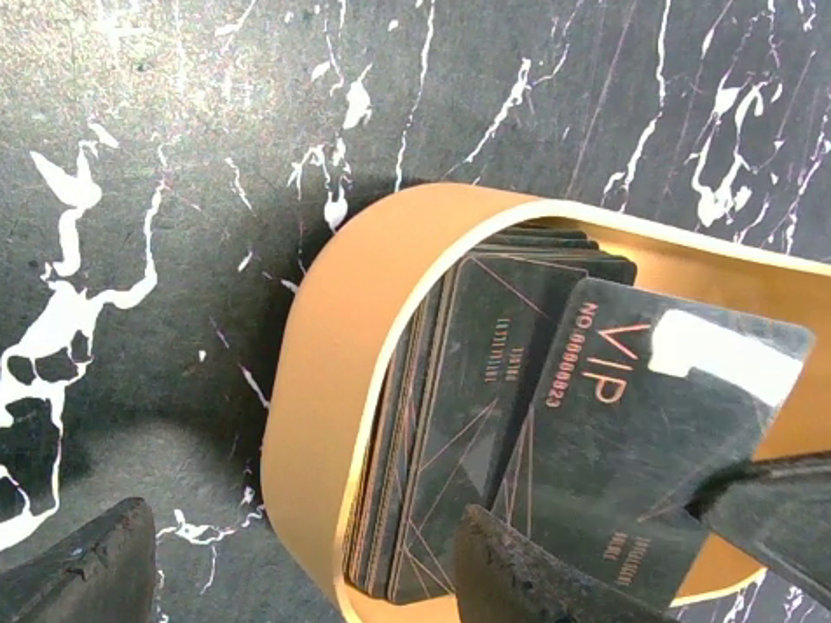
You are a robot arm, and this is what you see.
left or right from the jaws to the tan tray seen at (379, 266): right
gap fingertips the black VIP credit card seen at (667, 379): 88 millimeters
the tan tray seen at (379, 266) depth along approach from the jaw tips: 29 millimeters
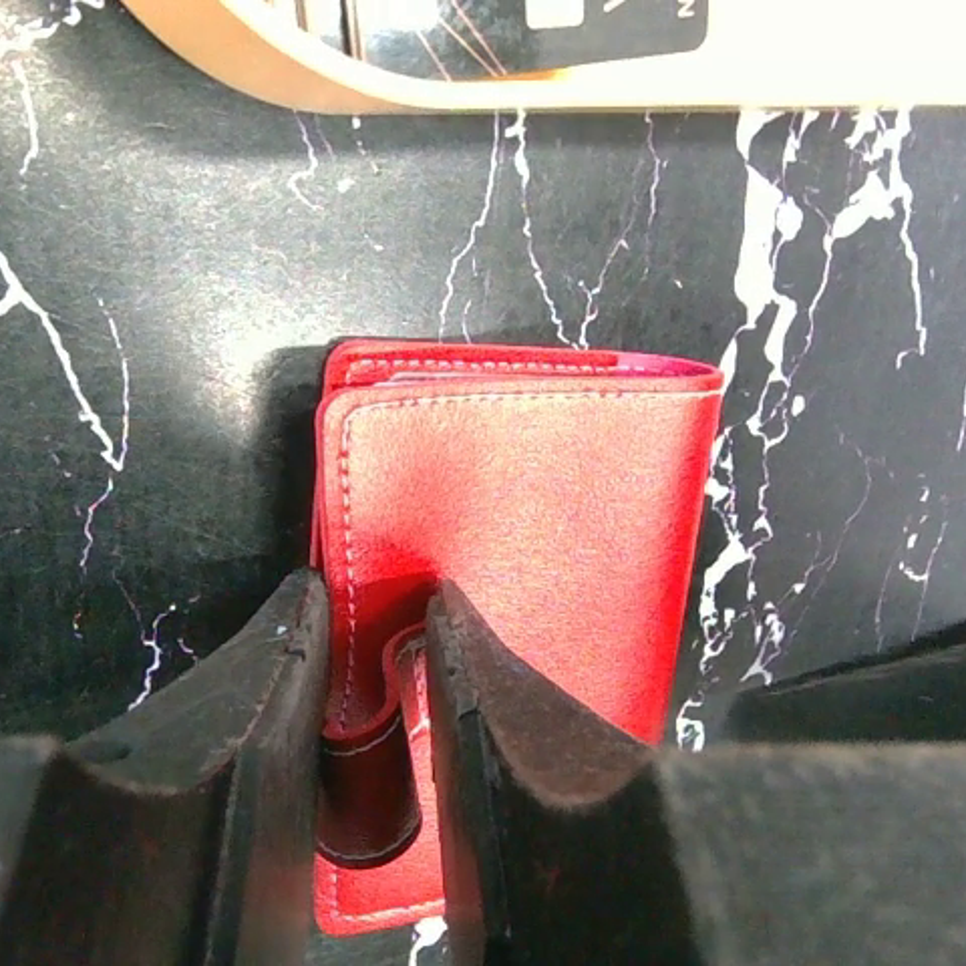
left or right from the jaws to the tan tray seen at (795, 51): right
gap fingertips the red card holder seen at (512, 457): 33 millimeters
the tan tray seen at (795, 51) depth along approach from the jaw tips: 86 millimeters
